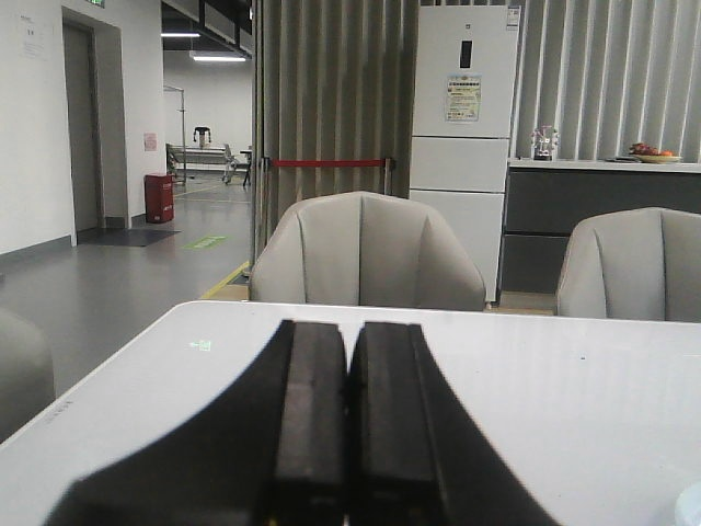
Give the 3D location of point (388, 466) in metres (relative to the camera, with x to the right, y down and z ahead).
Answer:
(0.005, 0.031, 0.073)

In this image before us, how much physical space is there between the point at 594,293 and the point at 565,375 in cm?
41.5

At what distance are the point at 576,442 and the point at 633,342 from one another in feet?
1.105

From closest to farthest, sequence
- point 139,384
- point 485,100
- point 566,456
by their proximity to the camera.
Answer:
point 566,456, point 139,384, point 485,100

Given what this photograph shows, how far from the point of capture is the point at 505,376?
66.5 cm

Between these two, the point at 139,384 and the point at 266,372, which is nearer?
the point at 266,372

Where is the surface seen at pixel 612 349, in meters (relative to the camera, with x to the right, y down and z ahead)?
(0.368, 0.155, 0.762)

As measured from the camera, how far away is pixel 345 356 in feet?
0.341

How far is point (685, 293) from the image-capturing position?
1058 mm

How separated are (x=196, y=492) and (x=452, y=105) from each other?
3.171 metres

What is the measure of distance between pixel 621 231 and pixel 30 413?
105.5cm

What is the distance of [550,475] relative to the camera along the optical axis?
0.470 meters

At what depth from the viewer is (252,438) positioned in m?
0.075

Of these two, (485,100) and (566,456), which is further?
(485,100)

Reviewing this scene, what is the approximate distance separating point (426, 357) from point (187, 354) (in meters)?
0.664

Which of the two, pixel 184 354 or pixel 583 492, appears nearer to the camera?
pixel 583 492

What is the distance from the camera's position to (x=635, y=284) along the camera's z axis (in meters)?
1.064

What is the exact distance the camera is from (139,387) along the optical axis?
0.616 m

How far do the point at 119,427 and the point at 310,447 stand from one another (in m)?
0.528

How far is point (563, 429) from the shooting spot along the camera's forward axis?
0.548 metres

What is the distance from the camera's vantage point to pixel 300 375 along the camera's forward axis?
0.307ft

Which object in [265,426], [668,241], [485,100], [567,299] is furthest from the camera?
[485,100]

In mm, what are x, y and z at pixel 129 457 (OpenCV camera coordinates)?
(-29, 28, 70)
